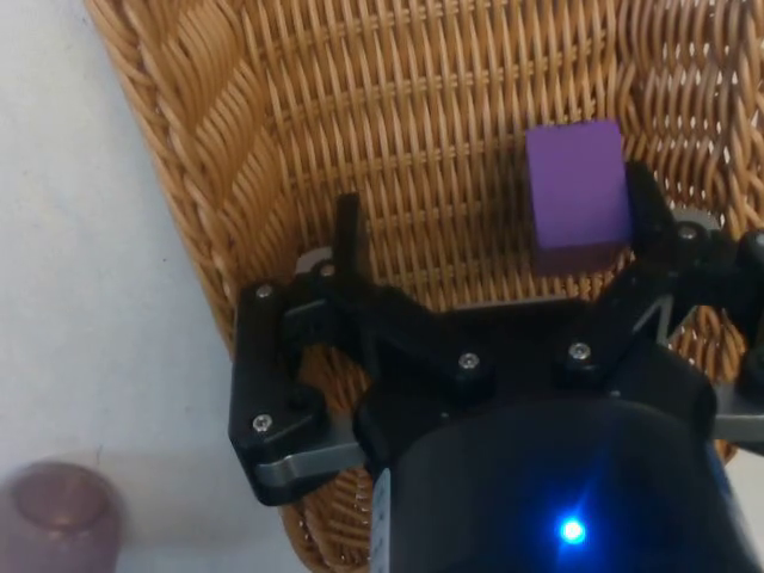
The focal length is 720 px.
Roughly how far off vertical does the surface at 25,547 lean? 33°
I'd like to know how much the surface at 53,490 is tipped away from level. 84°
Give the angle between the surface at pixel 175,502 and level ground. 0°
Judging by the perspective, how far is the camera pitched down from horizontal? 59°
